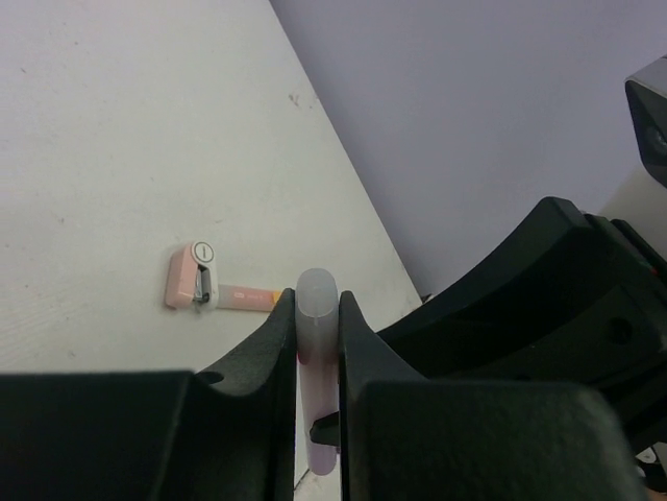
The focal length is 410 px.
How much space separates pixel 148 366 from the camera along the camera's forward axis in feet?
1.067

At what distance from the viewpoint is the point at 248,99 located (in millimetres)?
591

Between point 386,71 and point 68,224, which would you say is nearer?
point 68,224

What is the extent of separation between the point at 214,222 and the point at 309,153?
276 mm

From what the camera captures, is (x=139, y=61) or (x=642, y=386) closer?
(x=642, y=386)

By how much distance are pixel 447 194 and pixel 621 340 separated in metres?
0.678

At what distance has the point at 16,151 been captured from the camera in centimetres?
30.8

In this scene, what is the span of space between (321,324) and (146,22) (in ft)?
1.693

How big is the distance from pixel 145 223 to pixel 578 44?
2.204 ft

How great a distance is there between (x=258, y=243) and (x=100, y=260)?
0.190 meters

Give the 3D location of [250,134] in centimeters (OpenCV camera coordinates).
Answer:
(-12.4, -16.6, 56.3)

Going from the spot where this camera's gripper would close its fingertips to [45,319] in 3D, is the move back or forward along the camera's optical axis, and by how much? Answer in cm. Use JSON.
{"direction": "forward", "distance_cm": 13.3}

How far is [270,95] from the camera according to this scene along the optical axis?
64.7 centimetres

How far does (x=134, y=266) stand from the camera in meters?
0.350

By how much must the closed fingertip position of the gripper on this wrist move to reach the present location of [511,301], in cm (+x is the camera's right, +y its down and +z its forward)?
(7.3, -0.7, 0.5)

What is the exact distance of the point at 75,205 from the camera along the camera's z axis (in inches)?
12.94

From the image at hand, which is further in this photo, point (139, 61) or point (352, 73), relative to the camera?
point (352, 73)

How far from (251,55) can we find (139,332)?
494mm

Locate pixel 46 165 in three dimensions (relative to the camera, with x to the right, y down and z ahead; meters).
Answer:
(-0.236, -0.071, 0.323)

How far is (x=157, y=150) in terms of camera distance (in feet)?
1.376

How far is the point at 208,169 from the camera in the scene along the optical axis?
470 mm

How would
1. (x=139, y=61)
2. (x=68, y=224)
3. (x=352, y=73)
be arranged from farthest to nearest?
(x=352, y=73)
(x=139, y=61)
(x=68, y=224)

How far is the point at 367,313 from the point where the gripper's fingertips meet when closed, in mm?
481

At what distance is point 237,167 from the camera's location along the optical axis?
1.681 feet

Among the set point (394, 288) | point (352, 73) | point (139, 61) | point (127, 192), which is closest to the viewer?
point (127, 192)

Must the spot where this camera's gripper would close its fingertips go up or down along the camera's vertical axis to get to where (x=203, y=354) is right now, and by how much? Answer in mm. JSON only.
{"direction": "down", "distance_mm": 67}

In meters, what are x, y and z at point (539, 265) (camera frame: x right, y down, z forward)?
(0.070, 0.004, 0.143)
